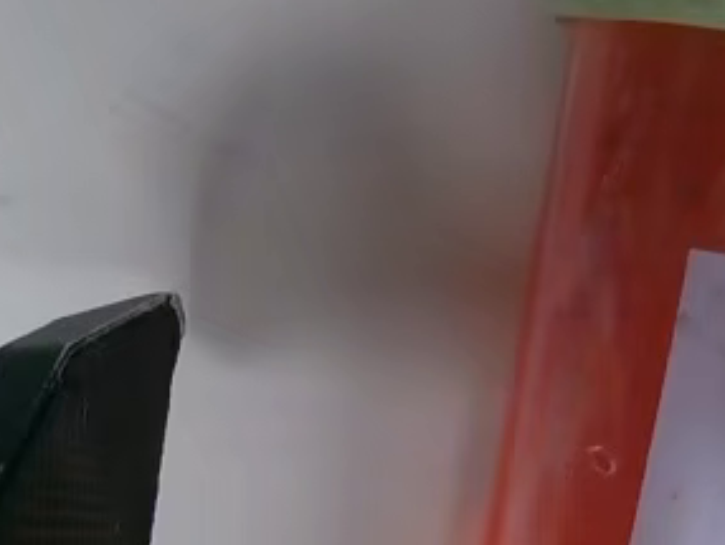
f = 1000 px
### Give an estimate of the distance between the surface at [310, 292] and the surface at [46, 287]. In m, please.
0.031 m.

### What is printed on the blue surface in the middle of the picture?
The surface in the middle isn't blue; it's a pale grey-white with a shadow on it and no visible print.

### Tell me how far it is between the point at [673, 328] and the surface at [340, 62]. In m, please.
0.047 m.

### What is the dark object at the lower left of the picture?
A black gripper finger

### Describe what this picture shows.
A close-up from a gripper camera shows a black gripper finger at the lower left, a shadowed pale surface, and a red object with a whitish patch and a greenish top edge on the right.

### The surface at [211, 287] is how far from the camera in m?
0.118 m.

